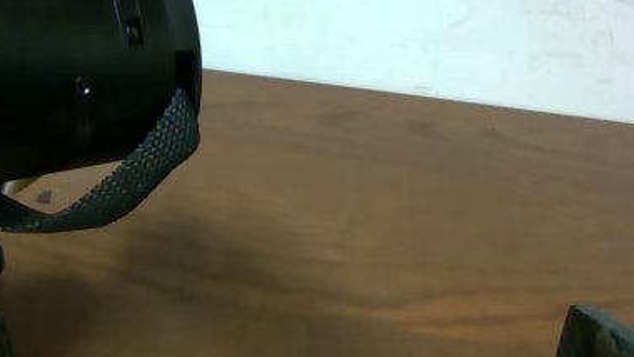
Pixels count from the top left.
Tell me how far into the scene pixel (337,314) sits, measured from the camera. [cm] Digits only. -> 32.2
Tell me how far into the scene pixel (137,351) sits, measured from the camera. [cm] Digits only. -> 28.2
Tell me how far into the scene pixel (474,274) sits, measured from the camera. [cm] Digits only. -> 36.7
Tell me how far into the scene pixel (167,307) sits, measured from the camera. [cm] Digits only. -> 31.0
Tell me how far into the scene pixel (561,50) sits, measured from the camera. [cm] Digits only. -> 55.4
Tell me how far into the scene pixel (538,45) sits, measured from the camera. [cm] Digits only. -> 55.4
